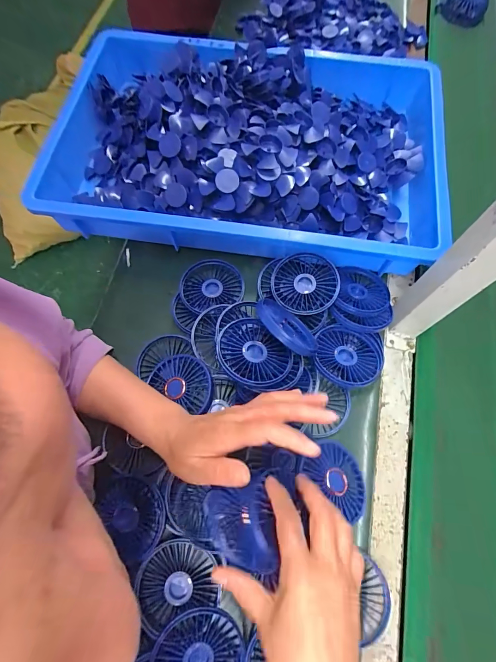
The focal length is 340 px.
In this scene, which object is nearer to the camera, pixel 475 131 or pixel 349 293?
pixel 349 293

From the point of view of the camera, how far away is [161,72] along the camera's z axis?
19.41 inches

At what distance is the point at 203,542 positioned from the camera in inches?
14.29

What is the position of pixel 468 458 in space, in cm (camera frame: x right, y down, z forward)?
(30.1, 17.4, 46.0)

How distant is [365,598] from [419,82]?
727 millimetres

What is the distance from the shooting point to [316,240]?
1.427ft

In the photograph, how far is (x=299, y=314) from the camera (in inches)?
17.33

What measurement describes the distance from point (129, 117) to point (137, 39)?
169mm

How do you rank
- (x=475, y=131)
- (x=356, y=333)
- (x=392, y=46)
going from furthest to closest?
1. (x=475, y=131)
2. (x=392, y=46)
3. (x=356, y=333)

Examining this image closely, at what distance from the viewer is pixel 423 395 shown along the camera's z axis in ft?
1.608

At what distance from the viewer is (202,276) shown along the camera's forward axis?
484 mm

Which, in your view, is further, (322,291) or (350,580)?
(322,291)

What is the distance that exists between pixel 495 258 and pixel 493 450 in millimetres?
285

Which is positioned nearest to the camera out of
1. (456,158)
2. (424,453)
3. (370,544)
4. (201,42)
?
(370,544)

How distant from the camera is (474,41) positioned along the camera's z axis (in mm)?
751

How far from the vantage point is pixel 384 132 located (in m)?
0.554

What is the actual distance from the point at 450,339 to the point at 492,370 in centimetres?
6.1

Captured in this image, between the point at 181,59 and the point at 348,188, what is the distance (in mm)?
314

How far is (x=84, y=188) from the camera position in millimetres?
551

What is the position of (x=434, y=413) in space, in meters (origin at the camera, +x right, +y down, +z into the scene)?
(0.267, 0.117, 0.483)

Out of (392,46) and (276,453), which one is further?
(392,46)

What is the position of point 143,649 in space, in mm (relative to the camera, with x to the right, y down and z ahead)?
(-103, 316, 334)

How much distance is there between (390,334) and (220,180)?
1.006 ft
